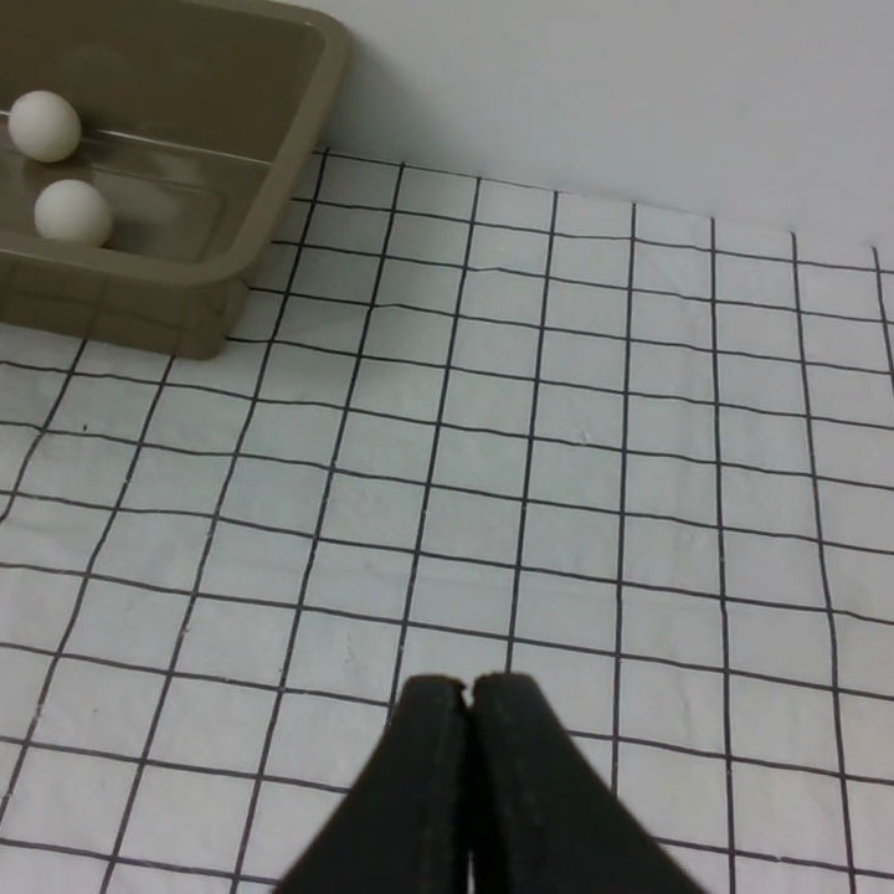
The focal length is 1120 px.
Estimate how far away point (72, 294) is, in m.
0.552
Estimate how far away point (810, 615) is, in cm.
51.7
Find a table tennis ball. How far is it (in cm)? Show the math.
Location: (44, 119)
Edge pixels: (9, 126), (81, 126)
Span in pixels = 81 - 9 = 72 px
Real span ~ 4.0 cm
Distance from the camera = focal length * real span / span in pixels = 1120 * 4.0 / 72 = 62.2 cm
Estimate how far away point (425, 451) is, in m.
0.562
